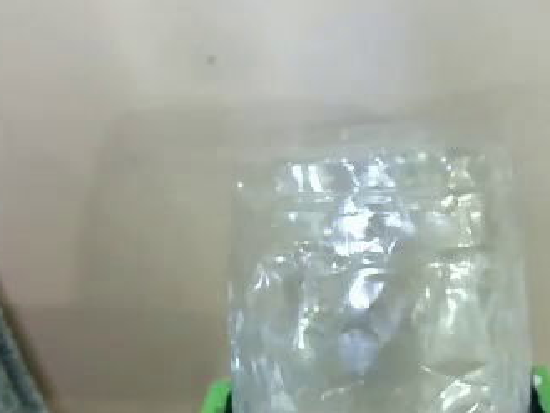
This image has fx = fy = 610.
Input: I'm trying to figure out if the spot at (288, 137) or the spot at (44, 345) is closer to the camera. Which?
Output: spot at (288, 137)
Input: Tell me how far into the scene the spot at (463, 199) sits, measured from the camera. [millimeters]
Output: 136
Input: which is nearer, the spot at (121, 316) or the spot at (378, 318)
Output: spot at (378, 318)
